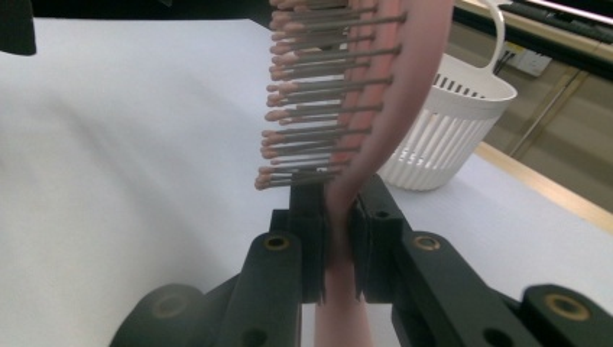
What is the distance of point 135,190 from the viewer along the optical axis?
22.4 cm

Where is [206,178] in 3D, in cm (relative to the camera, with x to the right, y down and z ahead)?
(-7.9, 0.4, 24.8)

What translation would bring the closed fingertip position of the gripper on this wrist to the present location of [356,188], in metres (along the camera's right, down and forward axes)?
(0.004, -0.003, -0.033)

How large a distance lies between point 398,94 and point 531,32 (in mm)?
1377

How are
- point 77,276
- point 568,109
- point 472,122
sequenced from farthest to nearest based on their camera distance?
point 568,109
point 472,122
point 77,276

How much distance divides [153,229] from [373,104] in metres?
0.18

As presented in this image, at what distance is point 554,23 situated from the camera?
4.097 feet

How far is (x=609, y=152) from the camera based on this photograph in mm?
1131

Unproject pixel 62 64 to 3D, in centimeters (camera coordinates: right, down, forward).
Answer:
(-26.0, -11.6, 33.3)

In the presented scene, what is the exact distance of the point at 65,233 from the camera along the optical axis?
187mm

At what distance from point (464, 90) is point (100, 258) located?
0.33 meters

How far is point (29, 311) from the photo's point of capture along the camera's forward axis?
0.15m

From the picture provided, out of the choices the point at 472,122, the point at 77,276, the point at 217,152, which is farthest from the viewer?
the point at 217,152

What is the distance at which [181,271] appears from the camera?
185mm

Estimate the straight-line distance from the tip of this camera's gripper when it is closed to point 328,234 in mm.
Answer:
30

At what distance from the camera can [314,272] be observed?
0.08 meters

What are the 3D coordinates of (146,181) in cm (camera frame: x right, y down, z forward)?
(-11.8, 0.6, 23.2)

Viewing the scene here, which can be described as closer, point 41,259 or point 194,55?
point 41,259

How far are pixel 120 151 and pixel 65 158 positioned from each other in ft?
0.12

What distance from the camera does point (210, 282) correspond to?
18.3 centimetres

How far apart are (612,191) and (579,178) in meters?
0.10

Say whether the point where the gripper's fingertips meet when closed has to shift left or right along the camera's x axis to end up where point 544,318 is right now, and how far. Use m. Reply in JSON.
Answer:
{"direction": "right", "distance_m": 0.030}

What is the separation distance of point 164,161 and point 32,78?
17.7 centimetres

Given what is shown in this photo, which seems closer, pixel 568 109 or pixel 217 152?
pixel 217 152

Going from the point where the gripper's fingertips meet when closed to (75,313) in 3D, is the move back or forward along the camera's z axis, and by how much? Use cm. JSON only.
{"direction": "forward", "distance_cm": 4.3}

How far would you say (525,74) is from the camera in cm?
120.2
